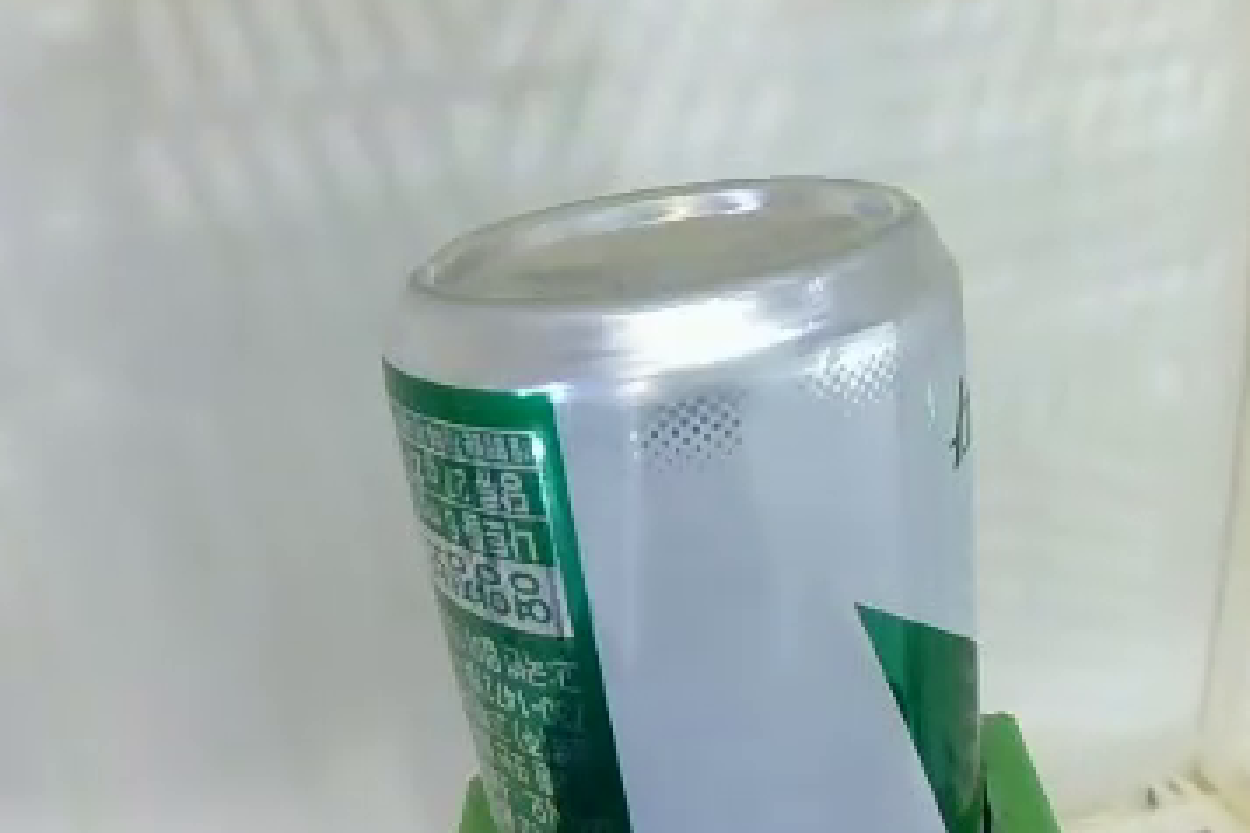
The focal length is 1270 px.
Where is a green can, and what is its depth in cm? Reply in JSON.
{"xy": [684, 673], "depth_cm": 10.0}
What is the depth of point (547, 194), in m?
0.236
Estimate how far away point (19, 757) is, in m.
0.241
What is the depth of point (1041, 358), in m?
0.278
